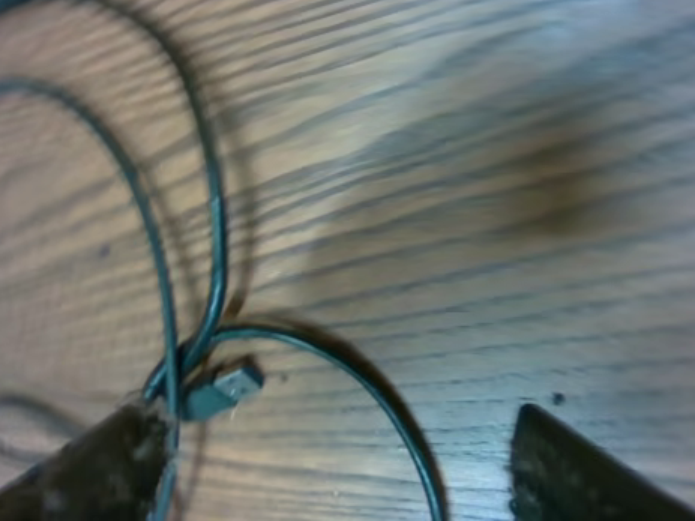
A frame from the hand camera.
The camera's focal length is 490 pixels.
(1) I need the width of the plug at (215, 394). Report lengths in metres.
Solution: 0.014 metres
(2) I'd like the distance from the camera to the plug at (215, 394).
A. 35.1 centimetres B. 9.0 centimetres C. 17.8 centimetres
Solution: C
